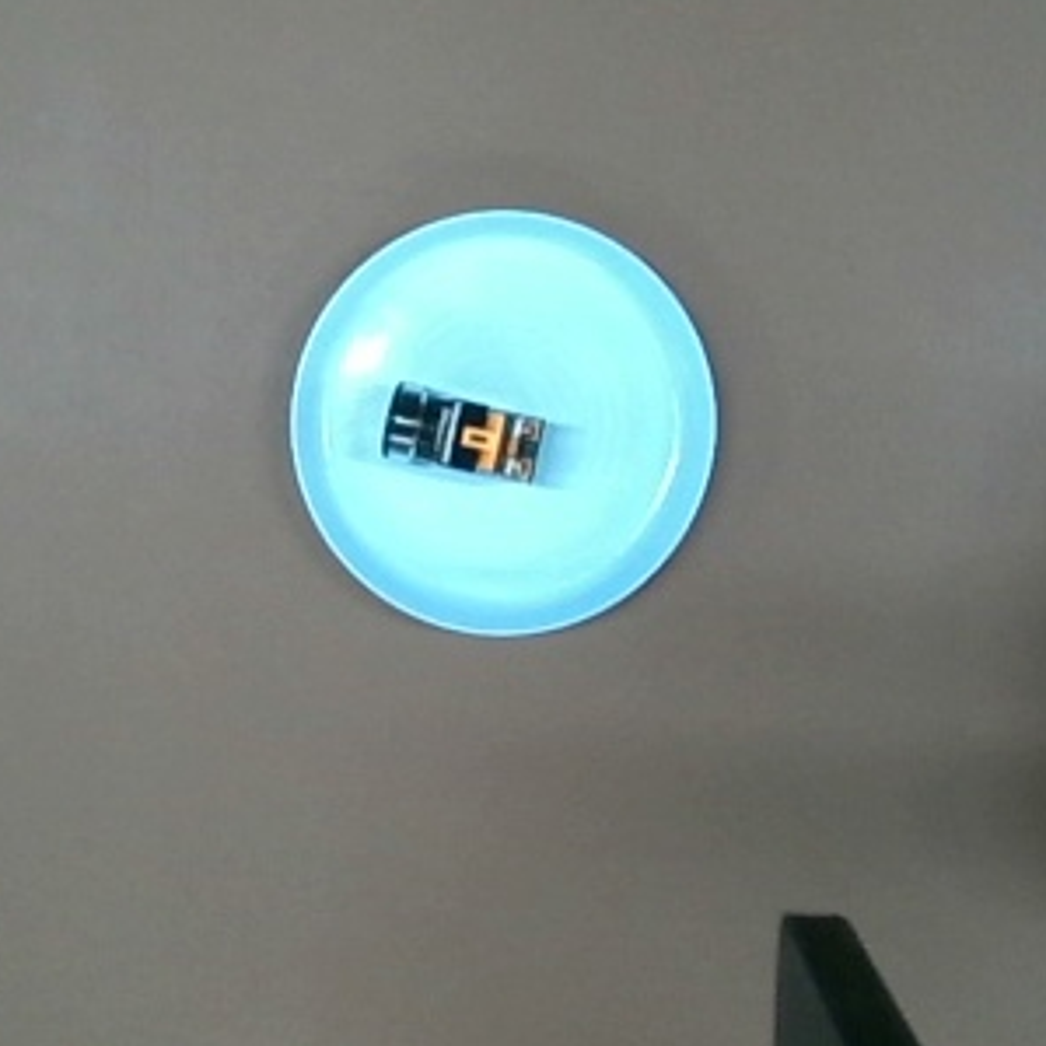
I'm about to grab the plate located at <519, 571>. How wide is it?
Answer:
18.6 centimetres wide.
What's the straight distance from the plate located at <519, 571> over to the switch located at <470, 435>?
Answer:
Roughly 7.4 centimetres.
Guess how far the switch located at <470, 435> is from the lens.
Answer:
Looks like 57.3 centimetres.
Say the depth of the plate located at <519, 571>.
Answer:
61.0 centimetres, roughly.
